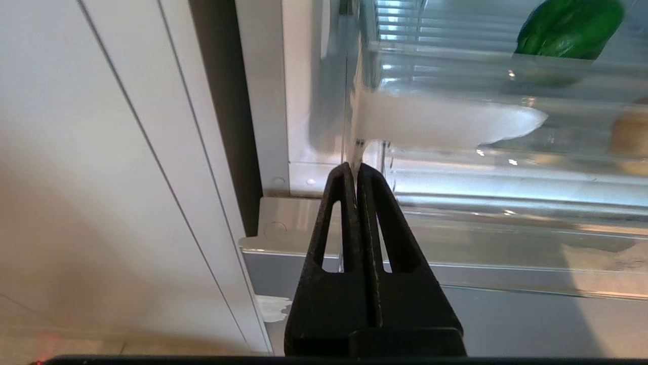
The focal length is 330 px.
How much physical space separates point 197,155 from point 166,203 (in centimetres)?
10.5

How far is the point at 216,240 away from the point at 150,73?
0.246 meters

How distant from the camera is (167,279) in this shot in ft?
1.823

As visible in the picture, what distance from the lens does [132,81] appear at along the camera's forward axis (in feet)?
0.854

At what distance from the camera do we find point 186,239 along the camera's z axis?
44.8 centimetres

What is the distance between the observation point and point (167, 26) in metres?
0.222

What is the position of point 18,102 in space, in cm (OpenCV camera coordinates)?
(-27.1, -7.0, 28.9)

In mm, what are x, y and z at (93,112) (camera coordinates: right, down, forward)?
(-206, -61, 290)

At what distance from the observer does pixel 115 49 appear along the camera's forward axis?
9.48 inches

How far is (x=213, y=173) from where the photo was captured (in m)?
0.334

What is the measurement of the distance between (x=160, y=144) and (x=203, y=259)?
23.4 cm

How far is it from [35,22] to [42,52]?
26 mm

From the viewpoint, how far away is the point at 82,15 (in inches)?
8.81

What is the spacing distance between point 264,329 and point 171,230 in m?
0.392

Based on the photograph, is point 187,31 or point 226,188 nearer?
point 187,31

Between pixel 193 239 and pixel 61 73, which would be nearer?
pixel 61 73

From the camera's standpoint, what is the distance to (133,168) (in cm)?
34.5

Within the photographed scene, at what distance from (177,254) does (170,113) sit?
27.6cm

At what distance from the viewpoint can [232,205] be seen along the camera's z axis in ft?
1.210

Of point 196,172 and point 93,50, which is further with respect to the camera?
point 196,172

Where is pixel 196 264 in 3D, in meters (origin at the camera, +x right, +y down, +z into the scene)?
(-0.198, 0.128, 0.503)
